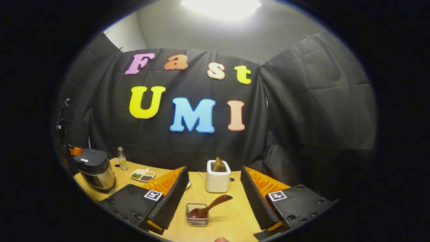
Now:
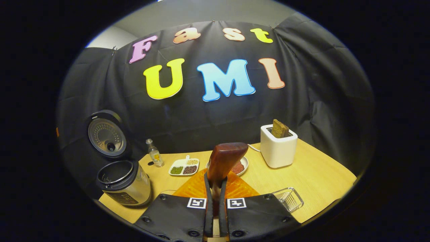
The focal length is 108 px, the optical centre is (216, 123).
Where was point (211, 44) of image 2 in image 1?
[193, 78]
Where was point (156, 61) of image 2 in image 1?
[145, 81]
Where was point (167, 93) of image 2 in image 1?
[144, 115]
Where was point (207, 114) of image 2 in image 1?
[170, 141]
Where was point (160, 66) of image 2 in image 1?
[145, 88]
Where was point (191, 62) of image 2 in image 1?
[171, 92]
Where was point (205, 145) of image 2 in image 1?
[163, 164]
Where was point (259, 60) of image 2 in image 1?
[228, 102]
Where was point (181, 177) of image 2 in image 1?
[138, 181]
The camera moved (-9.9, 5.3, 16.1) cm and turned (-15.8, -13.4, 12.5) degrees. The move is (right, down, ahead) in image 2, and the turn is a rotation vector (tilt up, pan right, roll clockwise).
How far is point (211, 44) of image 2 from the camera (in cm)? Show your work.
Match in image 1: (193, 78)
Lens distortion: too large to triangulate
Estimated depth ≈ 62.6 cm
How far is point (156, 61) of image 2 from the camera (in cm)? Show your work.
Match in image 1: (145, 81)
Lens distortion: too large to triangulate
Estimated depth ≈ 61.4 cm
